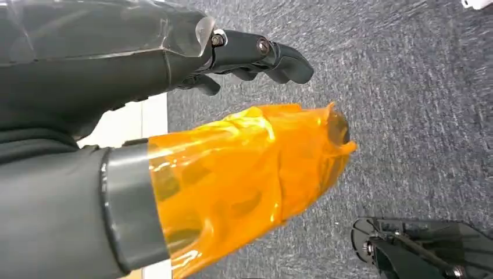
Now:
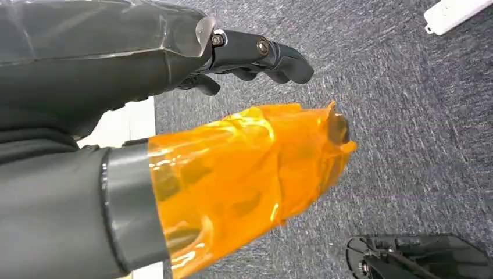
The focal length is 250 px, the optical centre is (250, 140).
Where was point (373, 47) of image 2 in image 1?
[400, 22]
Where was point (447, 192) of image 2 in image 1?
[464, 179]
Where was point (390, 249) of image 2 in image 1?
[397, 232]
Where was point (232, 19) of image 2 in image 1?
out of view
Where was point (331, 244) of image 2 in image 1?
[337, 223]
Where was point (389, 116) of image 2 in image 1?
[410, 98]
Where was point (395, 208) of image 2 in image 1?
[406, 193]
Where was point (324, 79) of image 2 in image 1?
[343, 56]
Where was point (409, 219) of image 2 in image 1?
[420, 204]
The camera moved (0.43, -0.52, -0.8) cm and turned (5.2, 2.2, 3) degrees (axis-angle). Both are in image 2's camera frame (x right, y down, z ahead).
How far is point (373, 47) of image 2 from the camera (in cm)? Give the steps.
In image 1: (400, 22)
Lens distortion: small
Corrected for the turn = (400, 22) rotated by (-5.2, -2.2, -3) degrees = (377, 44)
Disparity in x = 377 − 373 = 4 px, too small to triangulate
Depth by eye ≈ 55.2 cm
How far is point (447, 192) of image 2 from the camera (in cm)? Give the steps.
In image 1: (464, 179)
Lens distortion: small
Corrected for the turn = (464, 179) rotated by (-5.2, -2.2, -3) degrees = (453, 190)
Disparity in x = 453 − 447 = 6 px, too small to triangulate
Depth by eye ≈ 44.7 cm
